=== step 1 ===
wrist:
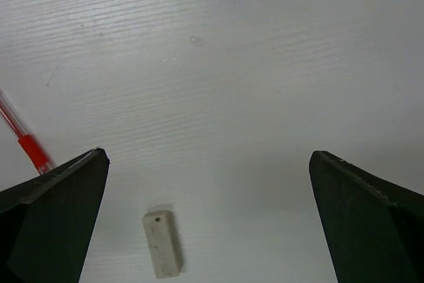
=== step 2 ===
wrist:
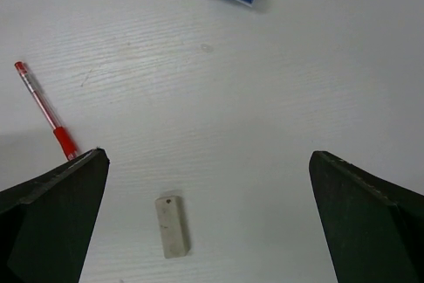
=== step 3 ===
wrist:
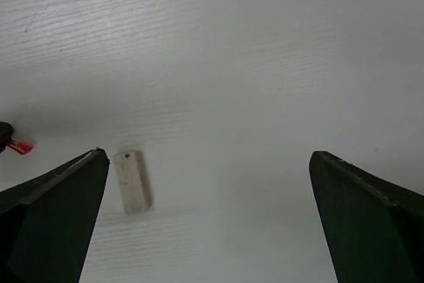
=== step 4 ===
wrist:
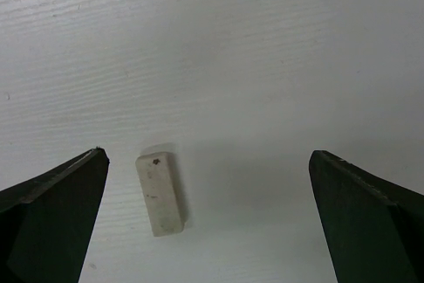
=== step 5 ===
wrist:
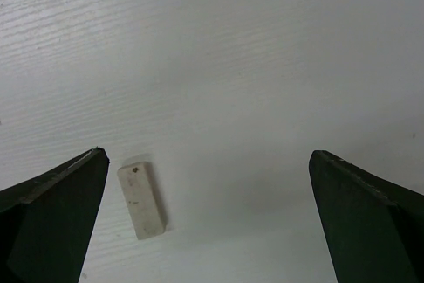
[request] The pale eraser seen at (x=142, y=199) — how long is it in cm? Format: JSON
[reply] {"estimate_cm": 5.5}
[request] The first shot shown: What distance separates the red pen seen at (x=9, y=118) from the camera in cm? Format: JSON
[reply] {"estimate_cm": 28.9}
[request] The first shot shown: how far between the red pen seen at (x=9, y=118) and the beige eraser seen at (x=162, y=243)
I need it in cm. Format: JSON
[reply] {"estimate_cm": 16.7}
